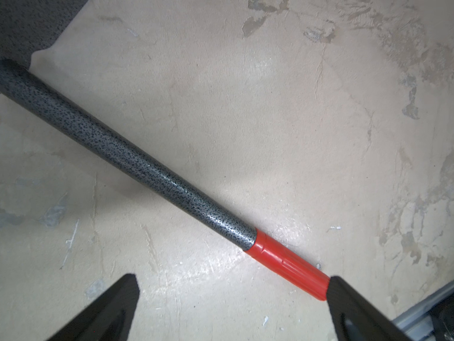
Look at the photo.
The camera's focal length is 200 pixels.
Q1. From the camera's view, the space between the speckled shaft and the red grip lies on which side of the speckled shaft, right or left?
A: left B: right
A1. B: right

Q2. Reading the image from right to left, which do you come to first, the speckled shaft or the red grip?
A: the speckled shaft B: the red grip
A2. B: the red grip

